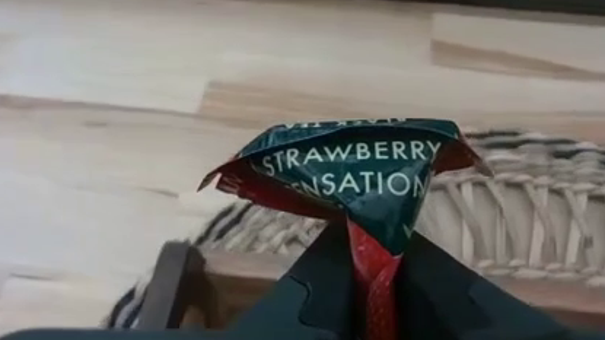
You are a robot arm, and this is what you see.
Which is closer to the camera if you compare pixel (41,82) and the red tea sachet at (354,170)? red tea sachet at (354,170)
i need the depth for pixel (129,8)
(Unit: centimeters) 28.5
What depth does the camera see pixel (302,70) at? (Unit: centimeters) 25.0
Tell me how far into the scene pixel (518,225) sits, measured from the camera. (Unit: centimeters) 19.2
